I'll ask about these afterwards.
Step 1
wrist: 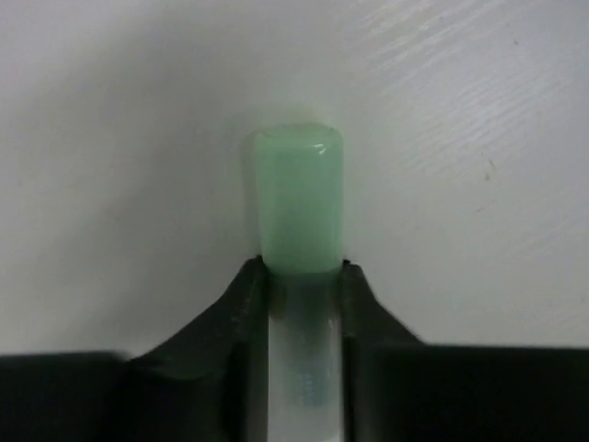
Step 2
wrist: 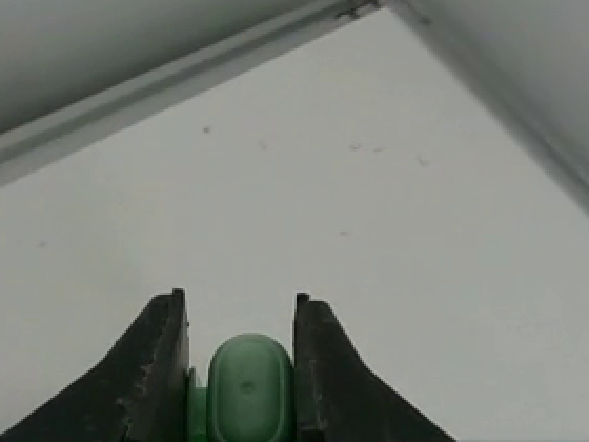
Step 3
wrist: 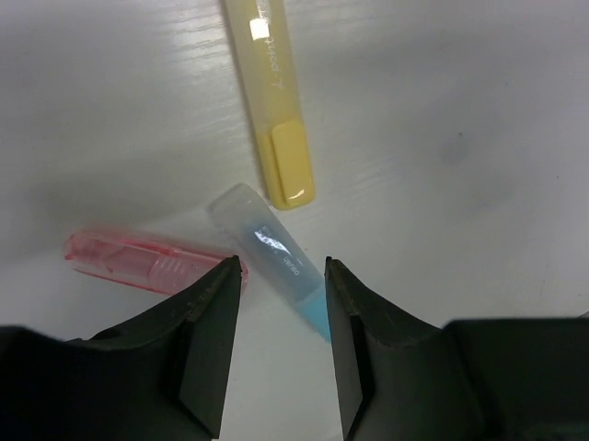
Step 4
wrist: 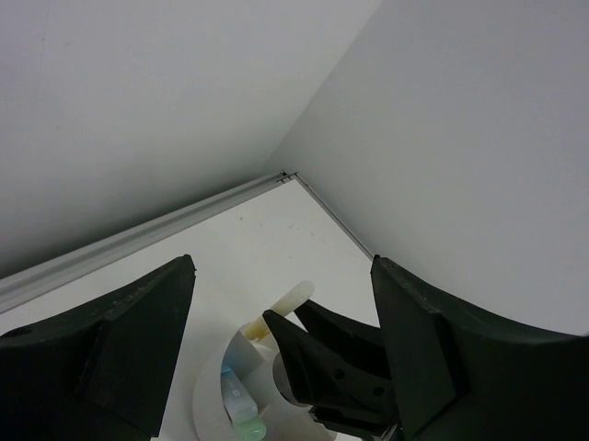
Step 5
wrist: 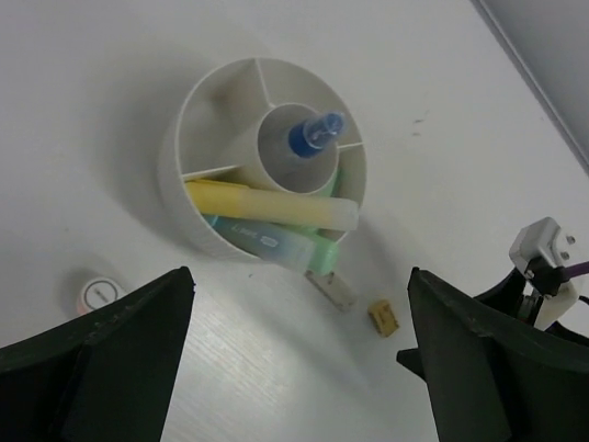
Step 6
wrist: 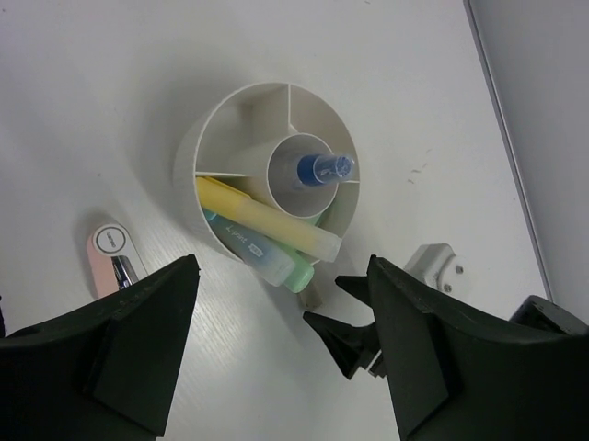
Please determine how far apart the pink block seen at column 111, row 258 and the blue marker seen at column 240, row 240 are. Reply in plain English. approx 10.9 cm
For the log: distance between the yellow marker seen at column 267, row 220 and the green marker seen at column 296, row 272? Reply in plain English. roughly 4.3 cm
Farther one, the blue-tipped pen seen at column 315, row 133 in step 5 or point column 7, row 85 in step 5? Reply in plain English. point column 7, row 85 in step 5
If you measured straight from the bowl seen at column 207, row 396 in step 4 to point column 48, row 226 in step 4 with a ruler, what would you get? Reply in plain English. Approximately 32.2 cm.
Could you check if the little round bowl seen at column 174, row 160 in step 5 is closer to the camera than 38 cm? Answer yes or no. Yes
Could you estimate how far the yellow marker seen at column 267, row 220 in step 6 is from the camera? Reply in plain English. 25.1 cm from the camera.
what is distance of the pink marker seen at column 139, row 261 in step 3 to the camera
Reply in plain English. 16.7 cm from the camera.
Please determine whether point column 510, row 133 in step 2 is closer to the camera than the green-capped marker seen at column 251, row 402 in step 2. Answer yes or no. No
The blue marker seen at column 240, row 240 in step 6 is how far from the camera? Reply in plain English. About 25.8 cm from the camera.
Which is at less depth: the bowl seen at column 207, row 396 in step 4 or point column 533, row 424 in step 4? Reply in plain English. Closer: point column 533, row 424 in step 4
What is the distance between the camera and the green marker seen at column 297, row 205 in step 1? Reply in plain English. Around 12.4 cm.
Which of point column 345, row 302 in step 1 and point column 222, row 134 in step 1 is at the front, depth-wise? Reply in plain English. It's point column 345, row 302 in step 1.
